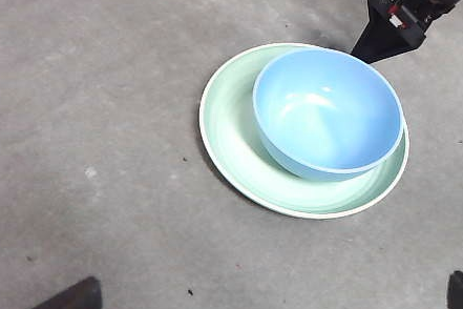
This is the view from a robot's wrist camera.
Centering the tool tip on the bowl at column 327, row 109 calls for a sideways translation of 4.9 centimetres to the right.
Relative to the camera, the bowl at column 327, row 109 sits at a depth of 47.4 centimetres.
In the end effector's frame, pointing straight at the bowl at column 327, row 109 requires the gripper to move down.
